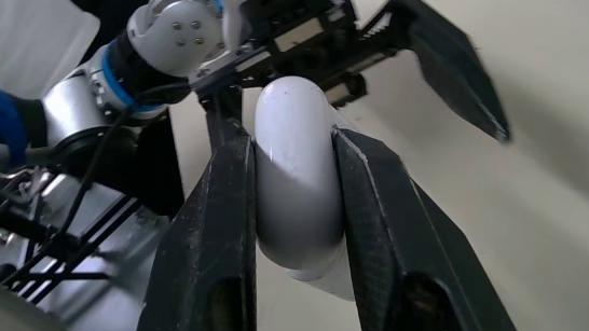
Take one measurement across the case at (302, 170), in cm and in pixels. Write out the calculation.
True size ≈ 4.6 cm
Edge pixels: (301, 77), (304, 281)
Size in the image = √((304 - 301)² + (281 - 77)²) = 204 px
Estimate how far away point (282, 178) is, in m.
0.082
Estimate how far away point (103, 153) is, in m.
0.315
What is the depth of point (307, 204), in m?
0.080
